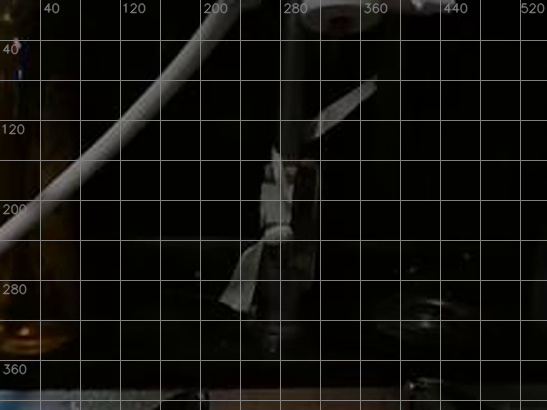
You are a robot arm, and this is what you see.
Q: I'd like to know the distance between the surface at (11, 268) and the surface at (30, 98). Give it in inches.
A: 3.8 inches
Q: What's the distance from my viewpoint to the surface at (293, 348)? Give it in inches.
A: 19.8 inches
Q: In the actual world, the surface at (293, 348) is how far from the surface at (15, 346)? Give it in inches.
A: 6.4 inches
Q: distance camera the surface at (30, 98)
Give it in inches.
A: 17.2 inches
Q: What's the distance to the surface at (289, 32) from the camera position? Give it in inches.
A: 18.8 inches
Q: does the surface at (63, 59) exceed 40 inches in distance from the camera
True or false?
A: False
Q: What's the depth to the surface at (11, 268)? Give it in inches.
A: 18.1 inches
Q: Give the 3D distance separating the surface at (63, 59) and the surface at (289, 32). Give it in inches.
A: 4.9 inches
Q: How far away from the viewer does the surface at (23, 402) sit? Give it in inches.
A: 17.6 inches
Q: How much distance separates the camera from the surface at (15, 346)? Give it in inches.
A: 18.4 inches
